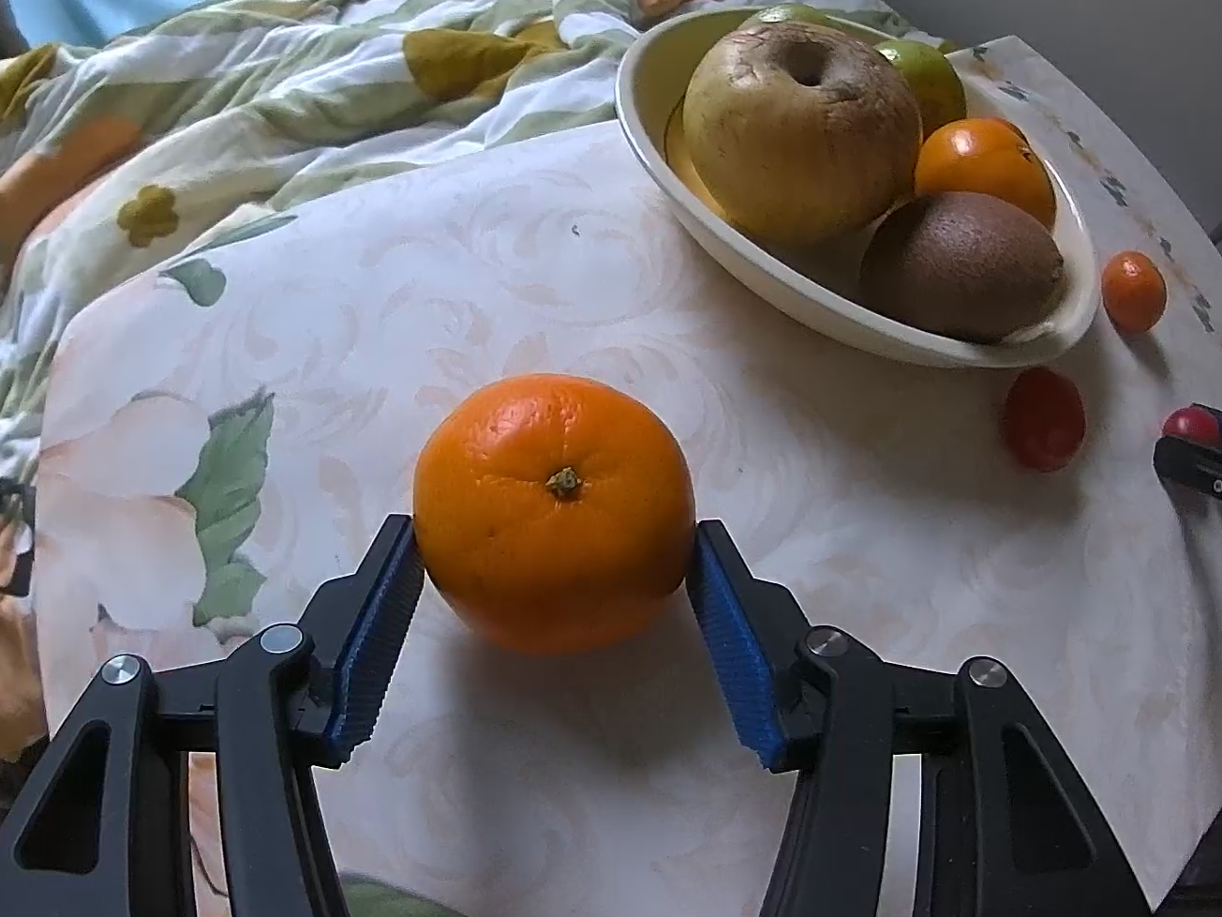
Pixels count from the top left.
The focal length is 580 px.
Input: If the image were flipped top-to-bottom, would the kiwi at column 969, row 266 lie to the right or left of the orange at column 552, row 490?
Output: right
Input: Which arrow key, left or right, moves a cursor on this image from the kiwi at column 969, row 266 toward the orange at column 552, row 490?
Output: left
